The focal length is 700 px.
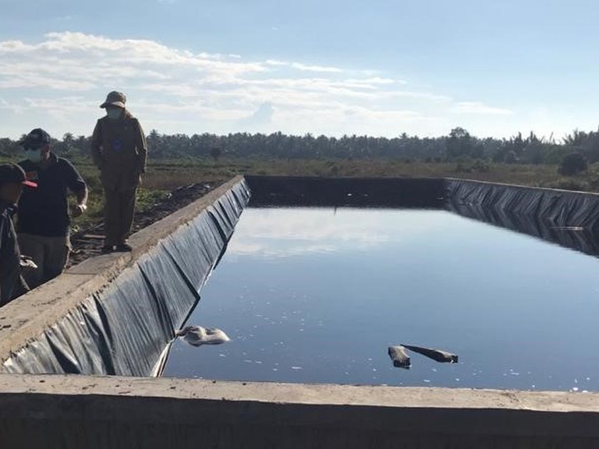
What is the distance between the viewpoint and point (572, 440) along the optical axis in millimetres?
3067

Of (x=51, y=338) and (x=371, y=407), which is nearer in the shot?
(x=371, y=407)

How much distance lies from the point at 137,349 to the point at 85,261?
1104 mm

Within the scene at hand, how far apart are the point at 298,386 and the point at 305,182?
94.1 feet

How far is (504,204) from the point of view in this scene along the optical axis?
2549 centimetres

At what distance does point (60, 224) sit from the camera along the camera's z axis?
596 centimetres

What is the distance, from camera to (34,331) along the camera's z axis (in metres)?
4.43

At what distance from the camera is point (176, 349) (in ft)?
24.1

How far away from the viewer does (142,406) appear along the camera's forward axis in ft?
10.1

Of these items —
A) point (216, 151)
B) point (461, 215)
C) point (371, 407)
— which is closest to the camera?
point (371, 407)

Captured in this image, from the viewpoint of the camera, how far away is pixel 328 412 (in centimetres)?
305

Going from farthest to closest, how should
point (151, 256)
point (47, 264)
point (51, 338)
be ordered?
point (151, 256)
point (47, 264)
point (51, 338)

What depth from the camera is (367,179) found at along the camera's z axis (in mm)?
32206

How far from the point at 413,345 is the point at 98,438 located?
193 inches

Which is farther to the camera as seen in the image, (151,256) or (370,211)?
(370,211)

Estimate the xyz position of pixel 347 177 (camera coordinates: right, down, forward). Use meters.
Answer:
(2.33, -2.29, 33.91)

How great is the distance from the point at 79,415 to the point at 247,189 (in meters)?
27.3

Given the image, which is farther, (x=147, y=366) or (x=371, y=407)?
(x=147, y=366)

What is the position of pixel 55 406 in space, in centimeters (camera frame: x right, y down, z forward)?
(-108, 80, 309)

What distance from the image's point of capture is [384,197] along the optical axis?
102 feet

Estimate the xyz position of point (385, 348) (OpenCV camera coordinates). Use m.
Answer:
(0.91, 1.30, 7.40)

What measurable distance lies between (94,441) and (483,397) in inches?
69.5

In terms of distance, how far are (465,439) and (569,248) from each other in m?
13.4
